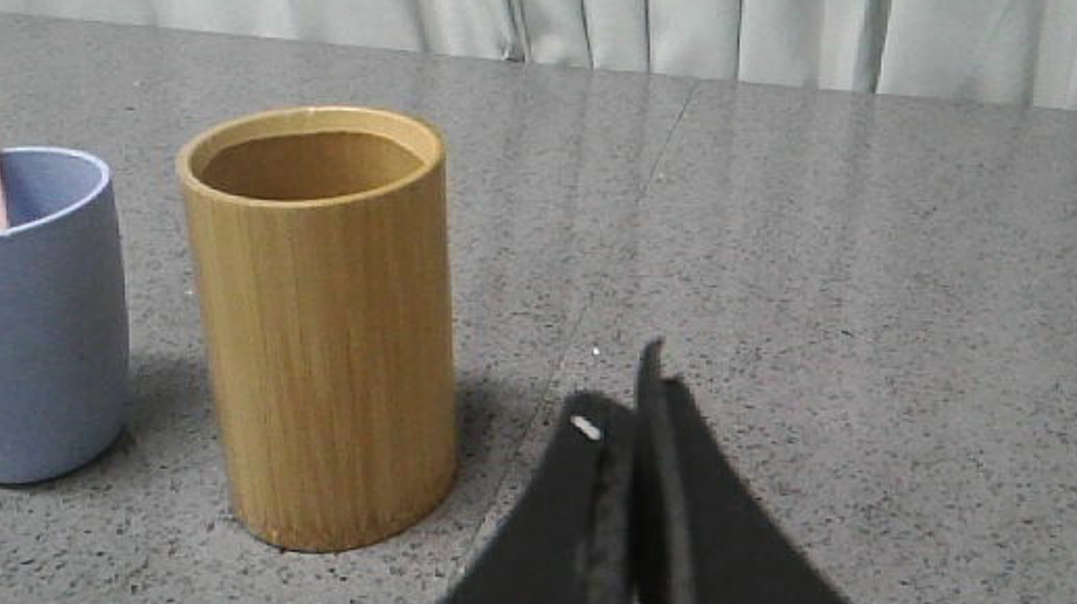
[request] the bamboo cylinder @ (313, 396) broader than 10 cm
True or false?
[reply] False.
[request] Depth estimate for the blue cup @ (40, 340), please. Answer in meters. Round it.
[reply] 0.35 m.
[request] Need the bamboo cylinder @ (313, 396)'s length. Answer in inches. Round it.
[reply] 6 in.
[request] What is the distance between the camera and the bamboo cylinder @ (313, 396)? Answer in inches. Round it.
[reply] 13 in.
